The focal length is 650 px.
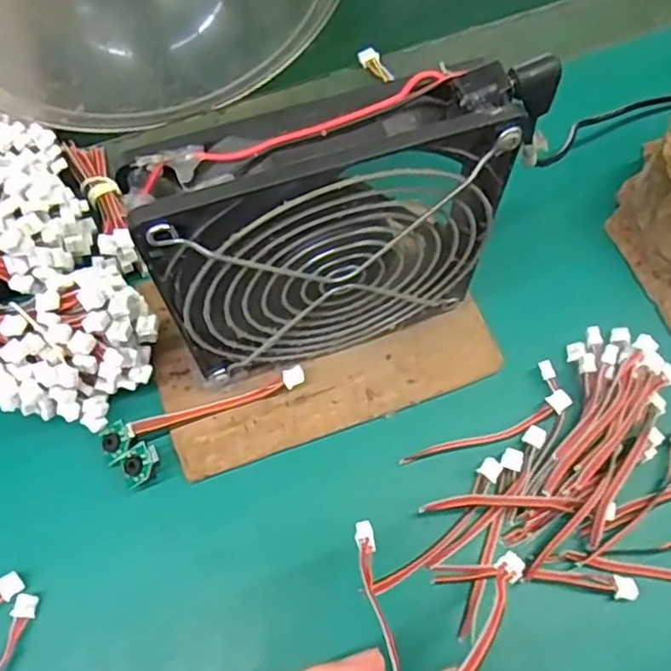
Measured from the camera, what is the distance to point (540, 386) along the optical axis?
27.9 centimetres

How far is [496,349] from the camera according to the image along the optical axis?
288mm

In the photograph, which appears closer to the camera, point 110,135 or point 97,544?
point 97,544

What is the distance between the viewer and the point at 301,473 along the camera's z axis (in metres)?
0.27

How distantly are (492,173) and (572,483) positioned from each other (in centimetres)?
12.4

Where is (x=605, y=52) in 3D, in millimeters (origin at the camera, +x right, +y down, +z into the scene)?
(158, -166, 380)

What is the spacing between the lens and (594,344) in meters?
0.28

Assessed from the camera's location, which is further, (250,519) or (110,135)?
(110,135)

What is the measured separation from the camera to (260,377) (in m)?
0.28

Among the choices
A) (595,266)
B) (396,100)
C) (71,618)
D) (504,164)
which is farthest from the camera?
(595,266)

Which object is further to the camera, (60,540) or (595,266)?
(595,266)

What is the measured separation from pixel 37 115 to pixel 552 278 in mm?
258

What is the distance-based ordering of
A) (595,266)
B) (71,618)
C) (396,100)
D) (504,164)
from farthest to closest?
(595,266)
(71,618)
(504,164)
(396,100)

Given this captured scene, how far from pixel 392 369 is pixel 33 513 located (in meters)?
0.16

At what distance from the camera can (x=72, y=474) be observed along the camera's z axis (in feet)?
0.89

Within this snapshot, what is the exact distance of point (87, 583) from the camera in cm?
25.3

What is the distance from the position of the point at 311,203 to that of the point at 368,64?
0.20m

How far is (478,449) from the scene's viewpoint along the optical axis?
0.883 feet

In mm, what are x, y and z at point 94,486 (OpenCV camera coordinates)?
(-99, 62, 268)

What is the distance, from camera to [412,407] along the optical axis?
0.910 feet

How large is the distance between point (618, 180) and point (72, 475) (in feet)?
0.97

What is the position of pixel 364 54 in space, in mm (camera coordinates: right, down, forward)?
(16, -156, 362)
